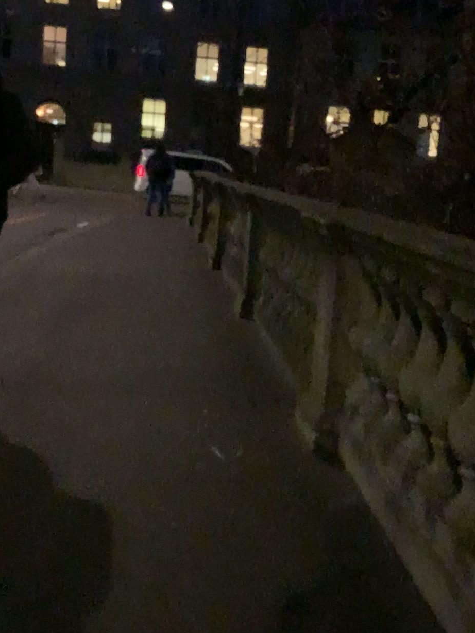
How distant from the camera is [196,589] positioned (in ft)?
8.25

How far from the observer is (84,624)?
2.31 m

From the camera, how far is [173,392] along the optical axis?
14.9 ft

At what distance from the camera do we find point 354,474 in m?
3.29

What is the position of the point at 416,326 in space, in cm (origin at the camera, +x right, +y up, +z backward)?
(68, -4, -317)

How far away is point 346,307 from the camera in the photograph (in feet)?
12.7

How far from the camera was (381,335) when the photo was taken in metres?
3.45

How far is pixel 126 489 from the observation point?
10.6ft

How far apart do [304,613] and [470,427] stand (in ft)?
2.38

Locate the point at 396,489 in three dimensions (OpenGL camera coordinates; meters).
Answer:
(0.57, -0.62, -3.00)

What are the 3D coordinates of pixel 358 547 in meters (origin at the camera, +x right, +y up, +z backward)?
(0.41, -0.78, -2.85)

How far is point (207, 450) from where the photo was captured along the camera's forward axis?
145 inches

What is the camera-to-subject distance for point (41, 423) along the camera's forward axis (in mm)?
3929
